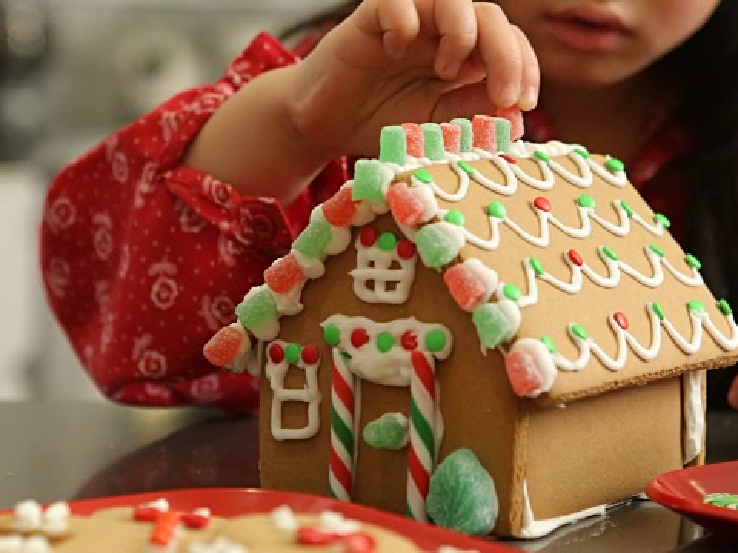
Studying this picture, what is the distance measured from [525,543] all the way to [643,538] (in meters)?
0.07

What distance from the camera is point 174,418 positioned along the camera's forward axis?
1.13 metres

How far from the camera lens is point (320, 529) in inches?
23.4

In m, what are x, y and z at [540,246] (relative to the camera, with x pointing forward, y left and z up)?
(0.75, -0.09, 0.02)

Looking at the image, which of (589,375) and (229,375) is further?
(229,375)

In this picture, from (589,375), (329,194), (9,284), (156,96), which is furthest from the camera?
(156,96)

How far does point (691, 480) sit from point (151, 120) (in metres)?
0.64

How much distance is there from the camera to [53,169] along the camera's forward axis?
10.5ft

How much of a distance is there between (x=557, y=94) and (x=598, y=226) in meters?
0.67

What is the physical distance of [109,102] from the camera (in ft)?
10.4

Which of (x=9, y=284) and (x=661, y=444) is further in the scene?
(x=9, y=284)

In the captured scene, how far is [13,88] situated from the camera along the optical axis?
10.1 feet

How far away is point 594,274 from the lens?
2.49 feet

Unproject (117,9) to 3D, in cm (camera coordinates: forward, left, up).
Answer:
(337, 61, 65)

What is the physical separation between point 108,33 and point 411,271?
271 cm

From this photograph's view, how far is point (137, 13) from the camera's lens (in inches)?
131

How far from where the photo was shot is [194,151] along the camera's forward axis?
1.18 meters

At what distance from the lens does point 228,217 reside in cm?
116

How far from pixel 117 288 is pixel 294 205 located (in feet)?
0.57

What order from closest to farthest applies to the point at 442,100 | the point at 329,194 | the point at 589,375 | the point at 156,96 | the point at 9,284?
the point at 589,375
the point at 442,100
the point at 329,194
the point at 9,284
the point at 156,96

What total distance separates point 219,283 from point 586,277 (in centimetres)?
48

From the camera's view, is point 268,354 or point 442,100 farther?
point 442,100

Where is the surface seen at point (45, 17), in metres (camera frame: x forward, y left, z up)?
(3.27, 0.76, 0.61)
